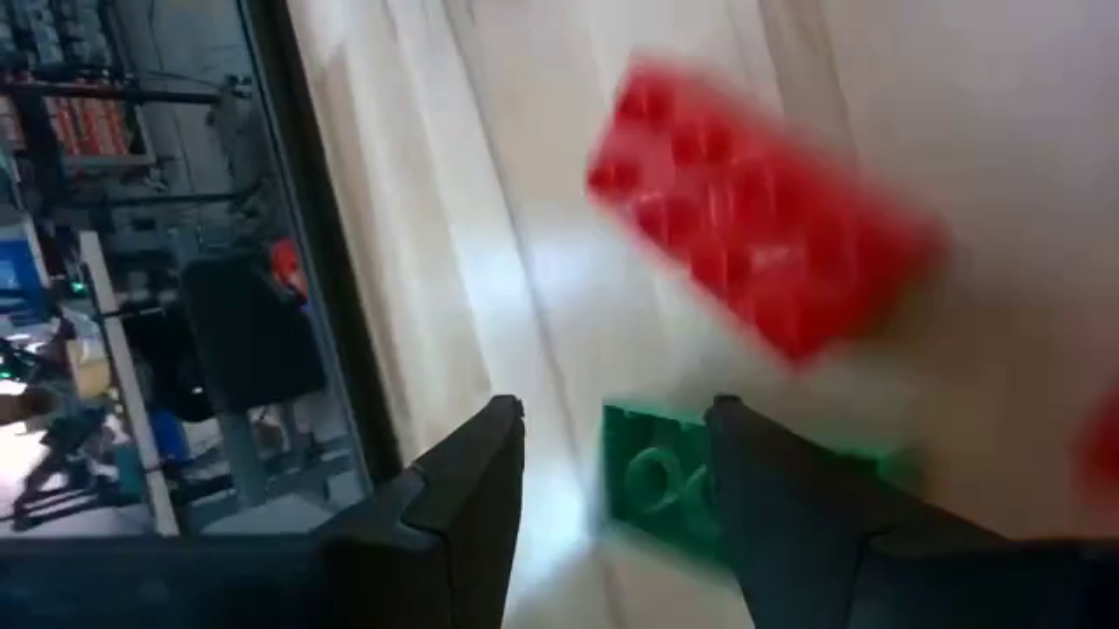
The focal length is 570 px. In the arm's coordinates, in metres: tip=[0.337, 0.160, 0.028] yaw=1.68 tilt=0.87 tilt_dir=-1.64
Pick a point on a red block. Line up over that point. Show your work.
Red block: at (757, 212)
Going straight down, the gripper lands at: (731, 377)
Gap right in the picture ≈ 0.014 m
Gap up in the picture ≈ 0.040 m
Picture right, in the arm's axes = (cos(yaw), sin(yaw)) = (cos(1.68), sin(1.68)) = (-0.109, 0.994)
Picture up, in the arm's axes = (-sin(yaw), cos(yaw)) = (-0.994, -0.109)
Move = gap right * picture right + gap up * picture up = 0.014 * (-0.109, 0.994) + 0.040 * (-0.994, -0.109) = (-0.041, 0.010) m
Target = tip + move = (0.337, 0.160) + (-0.041, 0.010) = (0.296, 0.170) m
Distance to move = sqrt((-0.041)^2 + 0.010^2) = 0.042 m
Lined up before moving (within 0.02 m)? 0.042 >= 0.02, so no
